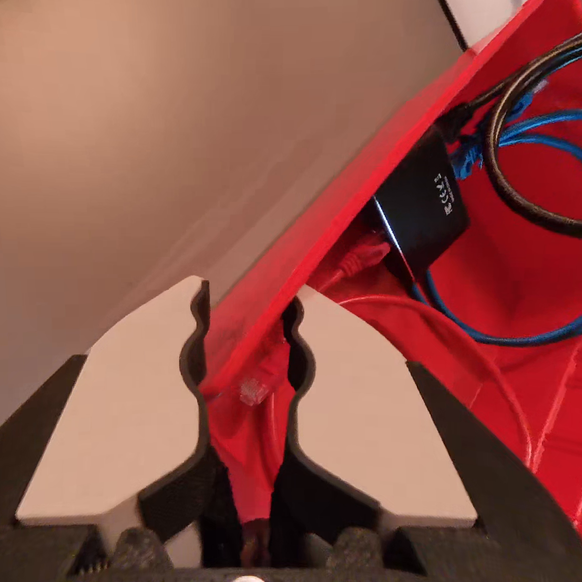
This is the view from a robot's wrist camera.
Query: Work out whether point 568,138 or point 181,10 is the more distant one.
Result: point 568,138
Query: Which would the camera see as farther away: point 291,196 or point 115,84?
Result: point 291,196
Query: What's the difference between how far point 273,467 is and how far point 190,424 is from the camera?
Result: ~11.9 centimetres
Query: Less than 9 centimetres between the lens and point 10,328? True or false?
Result: false
Query: Measure how far point 568,138 and point 190,424 are from each other.
Result: ~30.4 centimetres
Query: Using depth, how far is point 115,84 from point 10,328?
Result: ~12.1 centimetres
